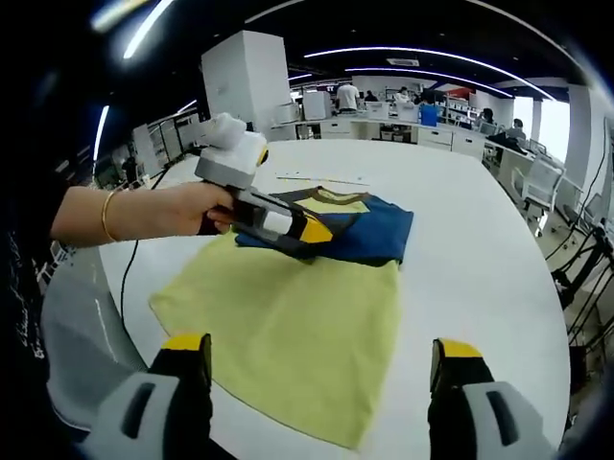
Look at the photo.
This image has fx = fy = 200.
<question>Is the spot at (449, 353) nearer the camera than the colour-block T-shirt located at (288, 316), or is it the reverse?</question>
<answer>the spot at (449, 353)</answer>
